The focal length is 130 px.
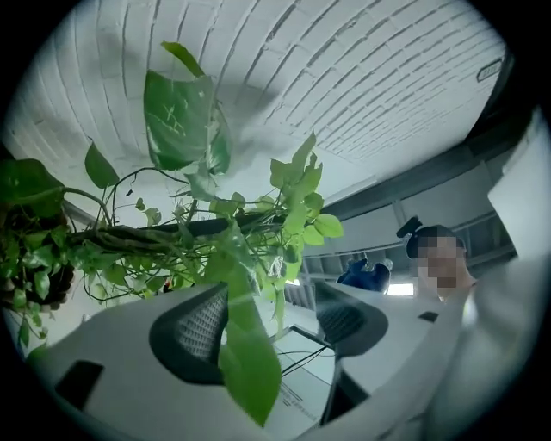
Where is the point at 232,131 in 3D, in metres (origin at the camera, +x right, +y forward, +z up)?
(-0.156, 0.425, 0.328)

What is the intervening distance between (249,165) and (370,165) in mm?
1101

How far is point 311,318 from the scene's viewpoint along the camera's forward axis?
9.676ft

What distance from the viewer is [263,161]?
0.666 meters

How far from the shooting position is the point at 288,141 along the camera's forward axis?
55.5cm

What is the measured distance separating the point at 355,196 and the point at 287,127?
222.0cm

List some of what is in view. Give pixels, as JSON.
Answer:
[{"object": "hanging leaf", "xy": [250, 371]}]

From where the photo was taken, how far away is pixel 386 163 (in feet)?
3.229

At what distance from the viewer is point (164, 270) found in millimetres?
339

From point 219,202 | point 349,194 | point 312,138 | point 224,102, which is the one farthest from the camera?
point 349,194

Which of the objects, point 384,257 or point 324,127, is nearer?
point 324,127

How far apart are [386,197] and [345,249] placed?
1.124 meters

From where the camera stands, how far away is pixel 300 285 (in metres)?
3.763

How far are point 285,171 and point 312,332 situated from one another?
11.664 ft

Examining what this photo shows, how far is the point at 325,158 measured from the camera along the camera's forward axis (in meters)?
0.760

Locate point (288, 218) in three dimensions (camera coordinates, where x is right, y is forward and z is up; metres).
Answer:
(0.057, 0.474, -0.001)

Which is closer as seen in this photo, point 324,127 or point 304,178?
point 304,178

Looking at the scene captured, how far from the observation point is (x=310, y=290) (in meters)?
3.409
